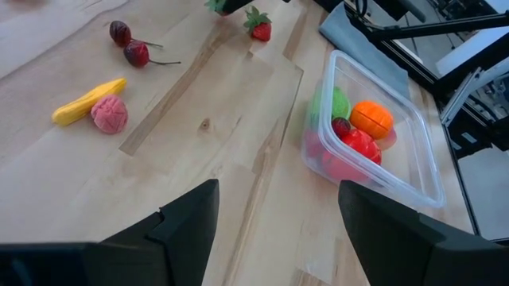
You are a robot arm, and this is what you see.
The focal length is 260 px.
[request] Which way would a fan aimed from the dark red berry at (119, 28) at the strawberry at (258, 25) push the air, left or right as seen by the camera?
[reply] right
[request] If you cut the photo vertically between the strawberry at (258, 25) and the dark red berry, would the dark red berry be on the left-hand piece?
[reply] yes
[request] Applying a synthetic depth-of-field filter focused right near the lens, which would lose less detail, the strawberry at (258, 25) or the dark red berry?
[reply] the dark red berry
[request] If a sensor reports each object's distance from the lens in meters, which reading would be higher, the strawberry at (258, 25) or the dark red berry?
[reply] the strawberry
